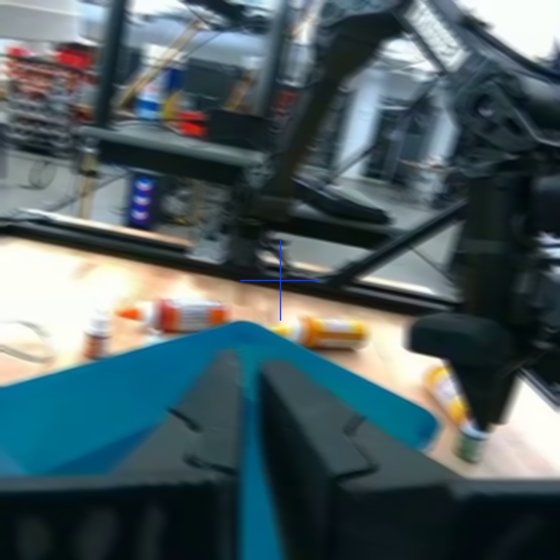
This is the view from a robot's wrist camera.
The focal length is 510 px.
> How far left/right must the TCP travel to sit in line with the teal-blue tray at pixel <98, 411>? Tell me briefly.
8.9 cm to the left, more or less.
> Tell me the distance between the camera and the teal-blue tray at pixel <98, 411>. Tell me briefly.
Its depth is about 35.3 cm.
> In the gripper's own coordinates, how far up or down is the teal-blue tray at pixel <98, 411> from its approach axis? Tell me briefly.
Around 14.8 cm down, I think.
